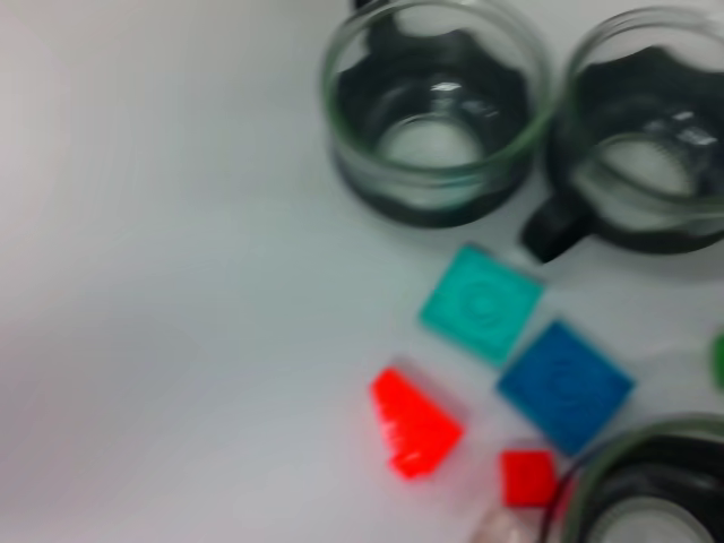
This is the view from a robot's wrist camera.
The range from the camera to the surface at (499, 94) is 25 cm.
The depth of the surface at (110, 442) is 23 cm.
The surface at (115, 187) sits 27 cm from the camera.
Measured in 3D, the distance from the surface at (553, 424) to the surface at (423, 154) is 11 cm.
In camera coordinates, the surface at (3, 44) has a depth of 30 cm.
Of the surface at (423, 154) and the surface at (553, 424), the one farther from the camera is the surface at (423, 154).
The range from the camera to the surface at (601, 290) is 24 cm.
